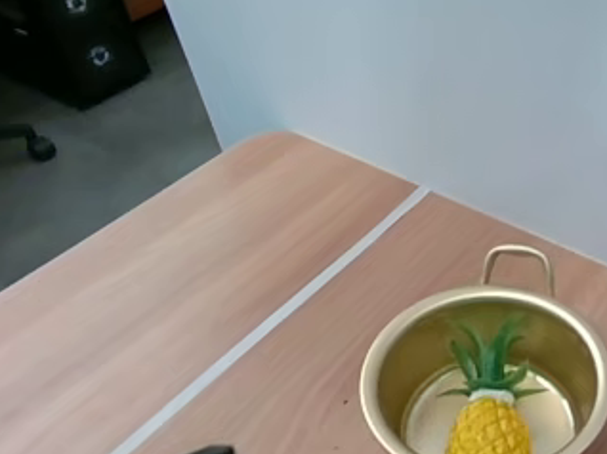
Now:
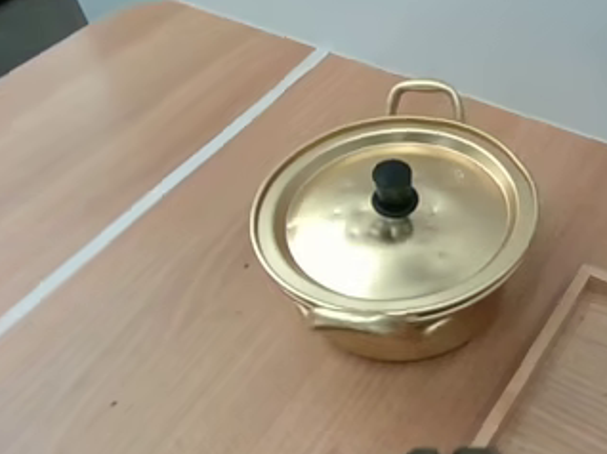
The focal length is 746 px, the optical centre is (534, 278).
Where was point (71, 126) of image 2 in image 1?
[202, 251]
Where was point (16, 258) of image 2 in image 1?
[148, 377]
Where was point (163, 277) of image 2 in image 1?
[272, 407]
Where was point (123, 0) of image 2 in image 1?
[251, 127]
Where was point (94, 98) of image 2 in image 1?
[223, 224]
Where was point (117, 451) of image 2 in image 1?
out of view
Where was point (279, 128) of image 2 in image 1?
[383, 265]
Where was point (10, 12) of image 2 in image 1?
[139, 92]
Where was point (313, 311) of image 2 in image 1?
out of view
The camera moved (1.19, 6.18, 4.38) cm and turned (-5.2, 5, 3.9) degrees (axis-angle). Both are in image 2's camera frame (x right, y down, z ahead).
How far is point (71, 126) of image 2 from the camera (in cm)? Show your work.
Same point in image 1: (202, 251)
Lens distortion: too large to triangulate
Depth by eye ≈ 60.2 cm
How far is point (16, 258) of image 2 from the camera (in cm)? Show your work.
Same point in image 1: (148, 377)
Lens distortion: too large to triangulate
Depth by eye ≈ 50.9 cm
